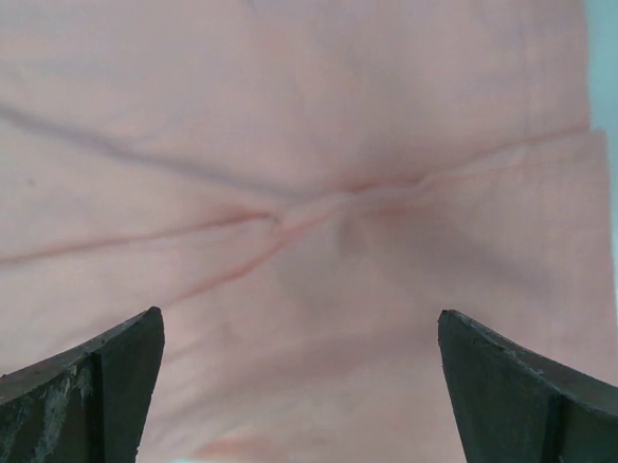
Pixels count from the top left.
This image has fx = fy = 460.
Euclidean distance to the pink cloth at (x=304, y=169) from fingertips = 97 millimetres
